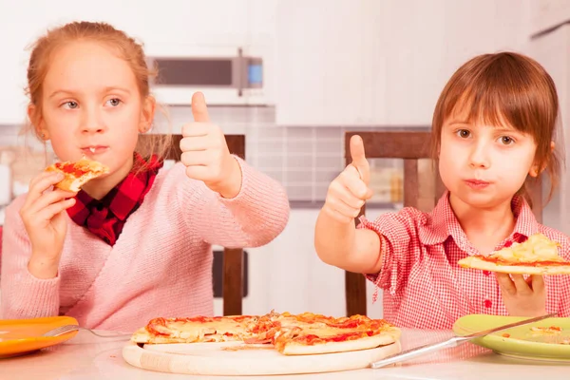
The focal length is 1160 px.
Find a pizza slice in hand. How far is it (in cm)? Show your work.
Location: (77, 173)
Endpoints: (46, 170), (108, 168)
Size in the image = √((108 − 46)² + (170 − 168)²) = 62 px
True size ≈ 8.3 cm
Distance = focal length × true size ÷ size in the image = 1160 × 8.3 ÷ 62 = 155.3 cm
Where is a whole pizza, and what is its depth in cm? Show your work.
Location: (274, 332)
Endpoints: (135, 332), (399, 333)
Size in the image = √((399 − 135)² + (333 − 332)²) = 264 px
True size ≈ 28.7 cm
Distance = focal length × true size ÷ size in the image = 1160 × 28.7 ÷ 264 = 126.1 cm
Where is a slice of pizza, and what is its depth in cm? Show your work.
Location: (328, 333)
Endpoints: (259, 332), (398, 333)
Size in the image = √((398 − 259)² + (333 − 332)²) = 139 px
True size ≈ 14.7 cm
Distance = focal length × true size ÷ size in the image = 1160 × 14.7 ÷ 139 = 122.7 cm
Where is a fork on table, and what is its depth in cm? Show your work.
Location: (79, 328)
Endpoints: (44, 333), (131, 335)
Size in the image = √((131 − 44)² + (335 − 333)²) = 87 px
True size ≈ 9.9 cm
Distance = focal length × true size ÷ size in the image = 1160 × 9.9 ÷ 87 = 132.0 cm
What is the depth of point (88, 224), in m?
1.728
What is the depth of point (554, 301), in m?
1.637
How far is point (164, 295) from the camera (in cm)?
176.9
